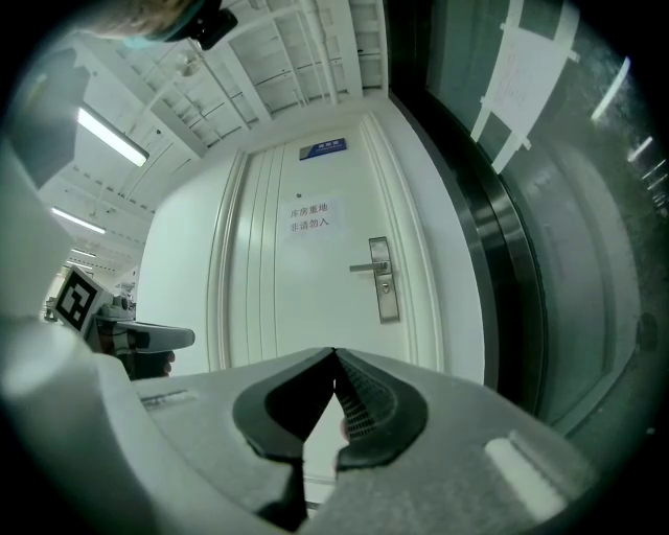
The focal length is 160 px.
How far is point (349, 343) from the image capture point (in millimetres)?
552

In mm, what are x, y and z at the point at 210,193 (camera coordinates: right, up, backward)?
(-937, 536, -942)

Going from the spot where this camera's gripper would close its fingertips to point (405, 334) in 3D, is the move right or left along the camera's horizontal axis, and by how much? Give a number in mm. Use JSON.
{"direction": "right", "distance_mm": 256}

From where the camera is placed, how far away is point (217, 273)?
73.1cm

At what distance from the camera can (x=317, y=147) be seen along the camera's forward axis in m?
0.86

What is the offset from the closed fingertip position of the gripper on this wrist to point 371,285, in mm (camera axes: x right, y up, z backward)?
(146, -27, -483)

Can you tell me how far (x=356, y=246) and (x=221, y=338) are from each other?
2.625ft

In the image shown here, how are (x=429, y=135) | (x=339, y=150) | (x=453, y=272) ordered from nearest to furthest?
(x=453, y=272), (x=429, y=135), (x=339, y=150)

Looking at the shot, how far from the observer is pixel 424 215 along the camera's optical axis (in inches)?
22.51

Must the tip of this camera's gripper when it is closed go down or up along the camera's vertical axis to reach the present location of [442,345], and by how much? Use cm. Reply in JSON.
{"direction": "down", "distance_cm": 21.6}

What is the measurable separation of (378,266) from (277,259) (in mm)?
460

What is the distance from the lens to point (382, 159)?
685 millimetres

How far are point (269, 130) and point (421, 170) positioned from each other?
4.088 ft

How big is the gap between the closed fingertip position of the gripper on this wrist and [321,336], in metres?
0.53

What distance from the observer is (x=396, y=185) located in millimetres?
623

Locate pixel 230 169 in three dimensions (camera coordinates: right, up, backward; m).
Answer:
(-0.782, 0.712, -0.941)

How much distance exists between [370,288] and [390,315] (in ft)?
0.40

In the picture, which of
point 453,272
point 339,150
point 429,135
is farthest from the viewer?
point 339,150

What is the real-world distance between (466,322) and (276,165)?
4.231ft

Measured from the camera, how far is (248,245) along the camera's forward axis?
779 mm

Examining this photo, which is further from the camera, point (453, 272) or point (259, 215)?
point (259, 215)

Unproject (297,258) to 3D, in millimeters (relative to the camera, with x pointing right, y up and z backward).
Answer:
(-170, 29, -692)

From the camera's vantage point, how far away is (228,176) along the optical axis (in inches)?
36.39

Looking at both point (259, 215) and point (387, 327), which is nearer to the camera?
point (387, 327)

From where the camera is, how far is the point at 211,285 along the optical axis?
710 millimetres

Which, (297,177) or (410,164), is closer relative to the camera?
(410,164)

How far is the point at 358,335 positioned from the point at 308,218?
21.97 inches
